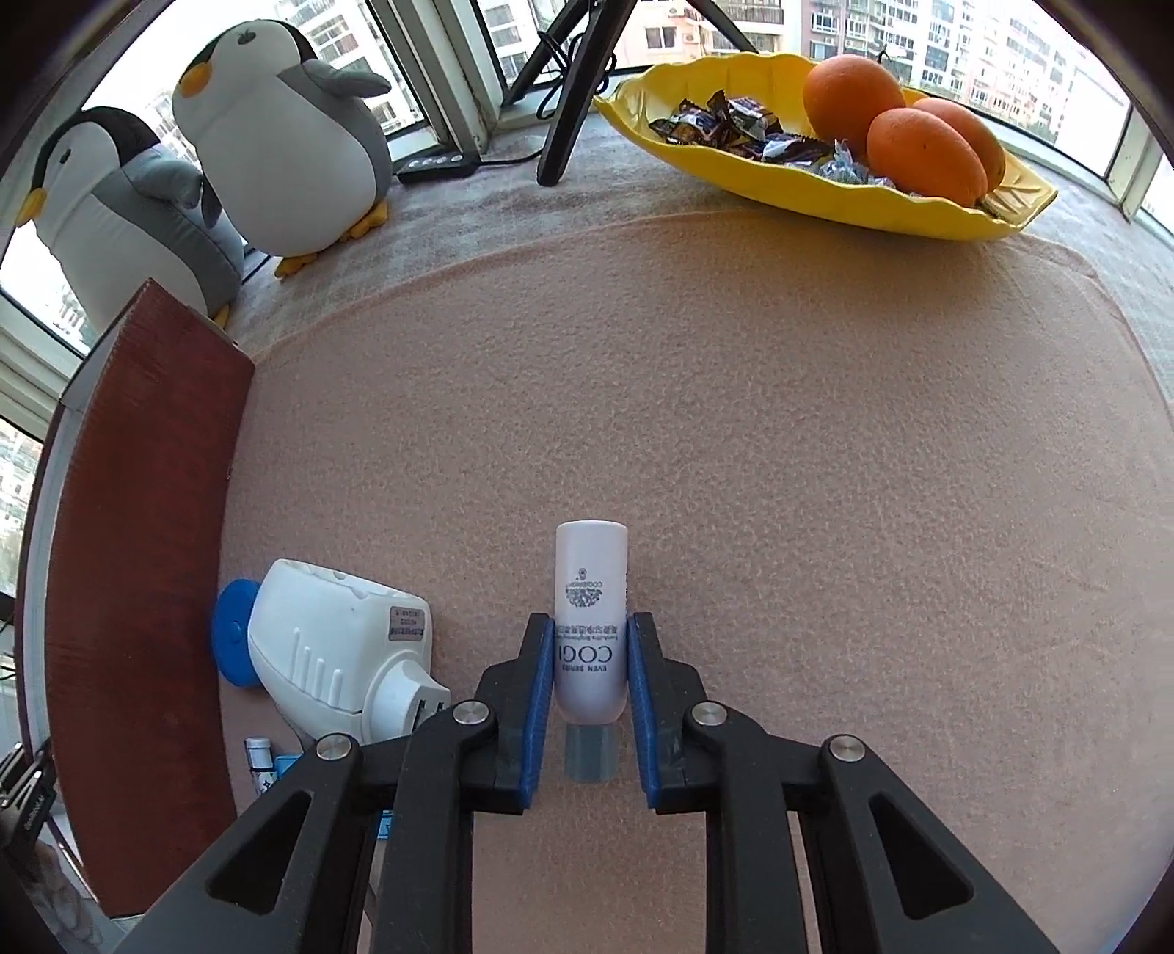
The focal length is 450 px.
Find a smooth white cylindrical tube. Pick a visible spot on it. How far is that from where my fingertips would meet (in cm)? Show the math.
Where the fingertips would meet: at (593, 634), depth ≈ 12.9 cm
Smooth white cylindrical tube: at (588, 548), depth ≈ 11.5 cm
Forward = object depth − fingertip depth = 11.5 − 12.9 = -1.4 cm
Right of the fingertips ≈ -0.1 cm
Down from the fingertips ≈ -2.7 cm
Total distance = √(forward² + right² + down²) = √((-1.4)² + (-0.1)² + (-2.7)²) = 3.0 cm
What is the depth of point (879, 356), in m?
0.152
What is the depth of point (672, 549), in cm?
14.5
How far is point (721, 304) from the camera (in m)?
0.172
